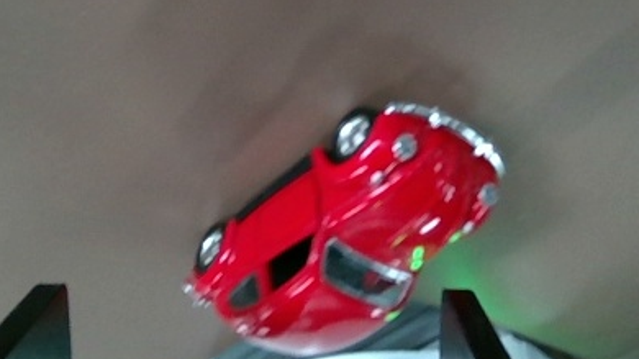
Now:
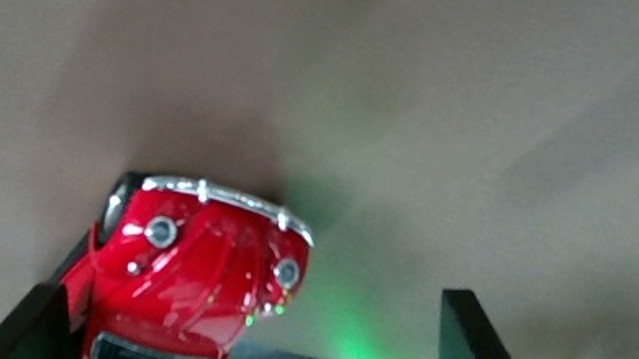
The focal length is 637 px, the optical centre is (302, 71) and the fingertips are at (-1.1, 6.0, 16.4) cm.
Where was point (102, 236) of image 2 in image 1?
[340, 155]
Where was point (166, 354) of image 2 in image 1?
[376, 265]
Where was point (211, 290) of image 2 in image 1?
[426, 208]
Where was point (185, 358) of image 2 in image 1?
[389, 270]
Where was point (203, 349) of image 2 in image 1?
[404, 264]
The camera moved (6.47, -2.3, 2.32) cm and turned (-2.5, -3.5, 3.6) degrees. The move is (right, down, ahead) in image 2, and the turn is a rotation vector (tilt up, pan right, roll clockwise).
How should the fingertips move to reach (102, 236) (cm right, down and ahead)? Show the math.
In image 1: (340, 155)
Lens distortion: small
With the camera's turn undone = (340, 155) rotated by (2.5, 3.5, -3.6) degrees = (383, 124)
Disparity in x = 383 − 102 = 281 px
Pixels from centre = 383 − 302 = 81 px
Depth = (focal length × move right − pixels from centre × move ahead) ÷ disparity = (637 × 6.47 − 81 × 2.32) ÷ 281 = (4121.39 − 187.92) ÷ 281 = 3933.47 ÷ 281 = 14.0 cm
Right of the camera = (x − centre x) × depth ÷ focal length = (102 − 302) × 14.0 ÷ 637 = -4.4 cm
Down from the camera = (y − centre y) × depth ÷ focal length = (236 − 71) × 14.0 ÷ 637 = 3.6 cm
From the fingertips = (right, down, depth) − fingertips = (-4.4, 3.6, 14.0) − (-1.1, 6.0, 16.4) = (-3.3, -2.4, -2.4) cm
If I closed now, would that point be between the fingertips? no
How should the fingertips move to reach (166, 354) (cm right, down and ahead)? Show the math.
In image 1: (376, 265)
Lens distortion: small
With the camera's turn undone = (376, 265) rotated by (2.5, 3.5, -3.6) degrees = (426, 230)
Disparity in x = 426 − 166 = 260 px
Pixels from centre = 426 − 302 = 124 px
Depth = (focal length × move right − pixels from centre × move ahead) ÷ disparity = (637 × 6.47 − 124 × 2.32) ÷ 260 = (4121.39 − 287.68) ÷ 260 = 3833.71 ÷ 260 = 14.7 cm
Right of the camera = (x − centre x) × depth ÷ focal length = (166 − 302) × 14.7 ÷ 637 = -3.1 cm
Down from the camera = (y − centre y) × depth ÷ focal length = (354 − 71) × 14.7 ÷ 637 = 6.5 cm
From the fingertips = (right, down, depth) − fingertips = (-3.1, 6.5, 14.7) − (-1.1, 6.0, 16.4) = (-2.0, 0.5, -1.7) cm
If I closed now, would that point be between the fingertips? maybe
